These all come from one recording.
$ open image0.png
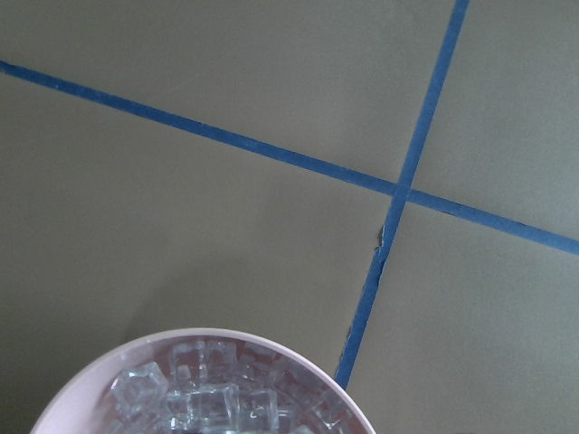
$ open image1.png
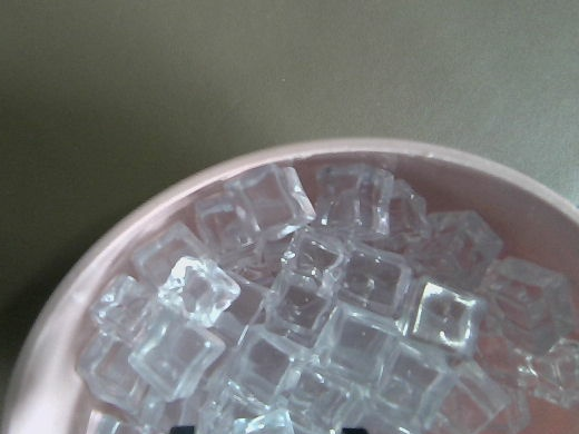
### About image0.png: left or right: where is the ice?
left

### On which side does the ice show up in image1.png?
left

